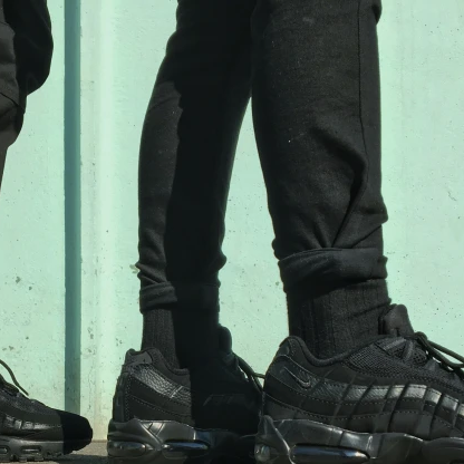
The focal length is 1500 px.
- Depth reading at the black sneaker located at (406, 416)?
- 1.29 meters.
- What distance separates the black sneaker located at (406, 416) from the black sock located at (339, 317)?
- 0.11 meters.
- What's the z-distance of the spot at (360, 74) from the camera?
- 1.36 meters.
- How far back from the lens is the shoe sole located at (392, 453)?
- 1.29 meters.
